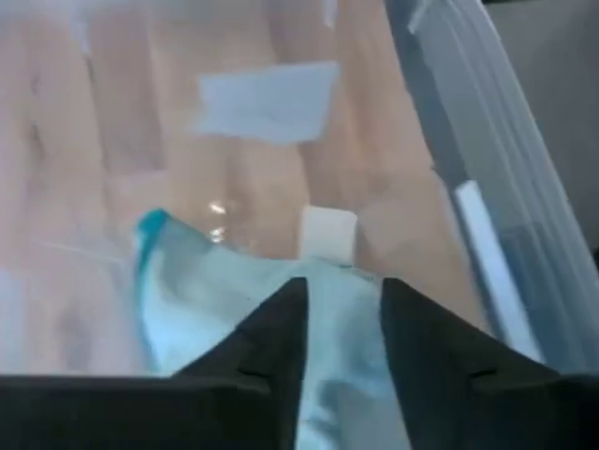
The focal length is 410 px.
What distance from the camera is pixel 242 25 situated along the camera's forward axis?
12.24 inches

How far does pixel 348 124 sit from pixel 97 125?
0.17 meters

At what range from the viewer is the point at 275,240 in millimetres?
267

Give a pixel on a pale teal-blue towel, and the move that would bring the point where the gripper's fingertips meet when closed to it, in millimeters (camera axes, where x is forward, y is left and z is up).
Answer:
(195, 301), offset (119, 72, -23)

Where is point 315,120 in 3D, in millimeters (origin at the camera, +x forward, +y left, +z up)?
(294, -12, 76)

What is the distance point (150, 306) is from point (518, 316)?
7.21 inches

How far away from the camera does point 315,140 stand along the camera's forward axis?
0.949 ft

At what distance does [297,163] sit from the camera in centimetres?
28.3

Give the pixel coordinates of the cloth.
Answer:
[341,363]

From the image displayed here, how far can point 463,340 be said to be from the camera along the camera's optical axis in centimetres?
6.8

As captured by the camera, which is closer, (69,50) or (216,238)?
(216,238)

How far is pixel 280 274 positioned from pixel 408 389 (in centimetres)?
15.5

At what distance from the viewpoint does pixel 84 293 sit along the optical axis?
0.816 feet

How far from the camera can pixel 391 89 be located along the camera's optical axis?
30.6 centimetres

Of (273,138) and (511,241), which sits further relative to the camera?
(273,138)

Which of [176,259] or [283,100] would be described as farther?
[283,100]

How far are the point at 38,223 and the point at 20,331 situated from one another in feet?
0.22

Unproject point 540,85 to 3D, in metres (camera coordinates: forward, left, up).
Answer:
(1.430, -0.876, 0.505)

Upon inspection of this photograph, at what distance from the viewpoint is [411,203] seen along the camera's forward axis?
283mm
